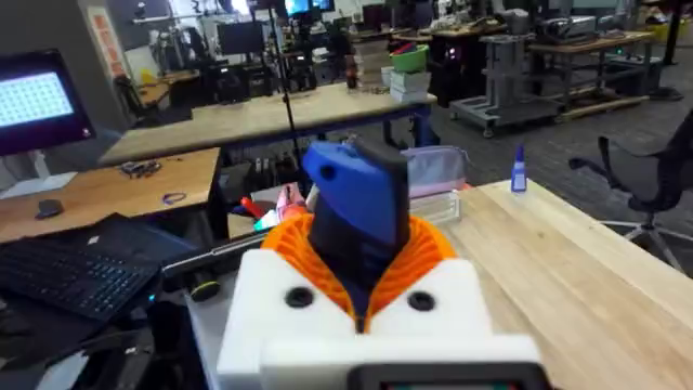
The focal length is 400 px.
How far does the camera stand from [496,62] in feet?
11.532

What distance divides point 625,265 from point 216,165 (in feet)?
4.799

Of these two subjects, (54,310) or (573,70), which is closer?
(54,310)

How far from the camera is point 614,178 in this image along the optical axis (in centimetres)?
166.7

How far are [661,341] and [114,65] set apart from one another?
12.995 ft

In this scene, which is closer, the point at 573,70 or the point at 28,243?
the point at 28,243

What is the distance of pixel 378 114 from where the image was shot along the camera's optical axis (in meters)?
2.098

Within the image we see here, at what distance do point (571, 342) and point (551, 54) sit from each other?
153.63 inches

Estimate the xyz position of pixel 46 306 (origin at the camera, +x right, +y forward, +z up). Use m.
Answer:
(-0.570, 0.740, -0.218)

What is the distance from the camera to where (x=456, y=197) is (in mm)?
831

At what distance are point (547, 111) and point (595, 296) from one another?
11.280ft

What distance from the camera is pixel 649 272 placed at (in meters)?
0.636

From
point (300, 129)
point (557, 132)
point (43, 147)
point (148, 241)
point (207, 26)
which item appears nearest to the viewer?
point (148, 241)

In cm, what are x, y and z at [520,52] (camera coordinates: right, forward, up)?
(147.1, 345.1, 119.4)

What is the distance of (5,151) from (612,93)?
4.632m

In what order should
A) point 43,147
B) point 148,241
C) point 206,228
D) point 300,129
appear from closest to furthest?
1. point 148,241
2. point 206,228
3. point 43,147
4. point 300,129

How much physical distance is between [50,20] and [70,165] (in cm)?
158.3

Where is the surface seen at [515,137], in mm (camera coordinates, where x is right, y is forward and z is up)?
(1440, 3468, 459)

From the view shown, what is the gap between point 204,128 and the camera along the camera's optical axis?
7.233 feet

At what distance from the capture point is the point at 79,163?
1.969 meters

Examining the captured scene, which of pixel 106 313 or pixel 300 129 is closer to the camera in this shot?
pixel 106 313

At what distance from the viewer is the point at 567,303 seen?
598 millimetres

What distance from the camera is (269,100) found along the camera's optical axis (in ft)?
8.733
